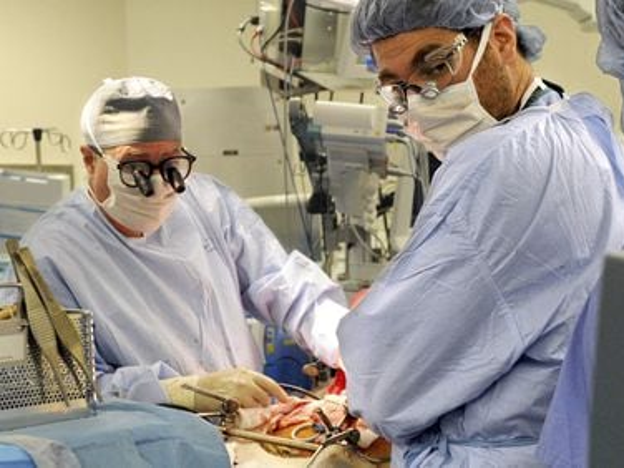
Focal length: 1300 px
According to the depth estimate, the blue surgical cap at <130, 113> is 6.8 feet from the camera.
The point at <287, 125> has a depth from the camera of 8.9 feet.
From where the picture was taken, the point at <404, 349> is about 5.0 feet away.
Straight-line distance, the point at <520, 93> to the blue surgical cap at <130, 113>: 2.3 feet.
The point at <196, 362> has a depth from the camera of 6.7 feet.
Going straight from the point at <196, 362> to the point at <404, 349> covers 2.0 feet.
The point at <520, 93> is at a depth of 5.7 feet.
